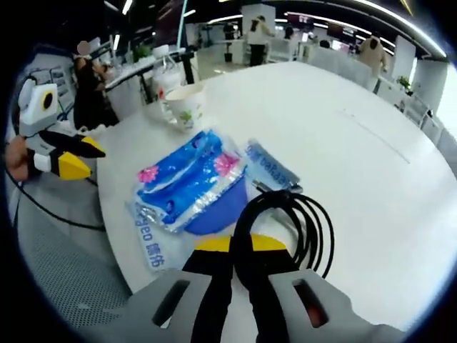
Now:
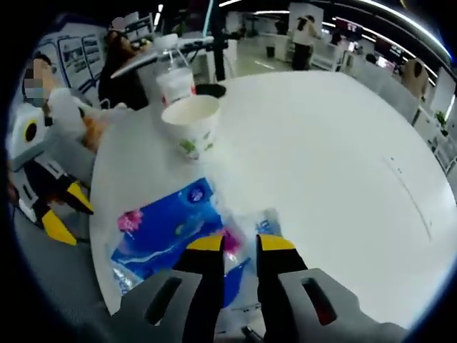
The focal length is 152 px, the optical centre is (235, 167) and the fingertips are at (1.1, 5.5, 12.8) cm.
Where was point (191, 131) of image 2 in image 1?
[188, 103]
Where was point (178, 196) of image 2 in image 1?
[184, 148]
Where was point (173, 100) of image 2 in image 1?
[168, 91]
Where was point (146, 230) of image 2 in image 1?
[164, 173]
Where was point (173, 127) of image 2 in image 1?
[174, 104]
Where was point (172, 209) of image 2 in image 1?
[182, 154]
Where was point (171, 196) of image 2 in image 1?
[179, 149]
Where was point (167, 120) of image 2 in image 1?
[169, 99]
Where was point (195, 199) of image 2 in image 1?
[198, 144]
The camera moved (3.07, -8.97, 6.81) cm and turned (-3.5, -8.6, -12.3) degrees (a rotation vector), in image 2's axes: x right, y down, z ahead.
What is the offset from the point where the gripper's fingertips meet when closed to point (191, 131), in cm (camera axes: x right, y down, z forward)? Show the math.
In image 1: (188, 103)
Lens distortion: too large to triangulate
Depth by eye ~ 15.8 cm
Right of the camera ~ -4.8 cm
Down from the camera ~ -3.9 cm
From the fingertips = (right, down, depth) - fingertips = (-4.8, -3.9, 15.8) - (1.1, 5.5, 12.8) = (-5.9, -9.4, 3.0) cm
Between the fingers? no
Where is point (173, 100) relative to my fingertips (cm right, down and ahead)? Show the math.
In image 1: (168, 91)
Lens distortion: too large to triangulate
Depth by eye ~ 18.8 cm
Right of the camera ~ -8.8 cm
Down from the camera ~ -9.5 cm
From the fingertips = (right, down, depth) - fingertips = (-8.8, -9.5, 18.8) - (1.1, 5.5, 12.8) = (-9.9, -15.0, 6.0) cm
Between the fingers? no
